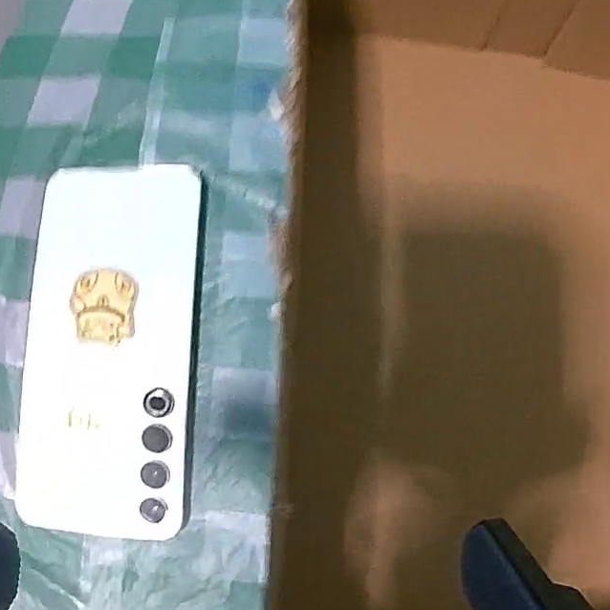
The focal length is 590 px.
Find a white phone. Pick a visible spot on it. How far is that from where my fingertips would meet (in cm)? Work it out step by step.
Where the fingertips would meet: at (234, 509), depth ≈ 13.1 cm
White phone: at (112, 336), depth ≈ 24.9 cm
Ahead = object depth − fingertip depth = 24.9 − 13.1 = 11.8 cm
Right of the fingertips ≈ -5.3 cm
Down from the fingertips ≈ -4.4 cm
Distance = √(ahead² + right² + down²) = √(11.8² + (-5.3)² + (-4.4)²) = 13.7 cm
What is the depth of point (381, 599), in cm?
22.9
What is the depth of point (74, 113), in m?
0.269
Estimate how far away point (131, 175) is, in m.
0.258
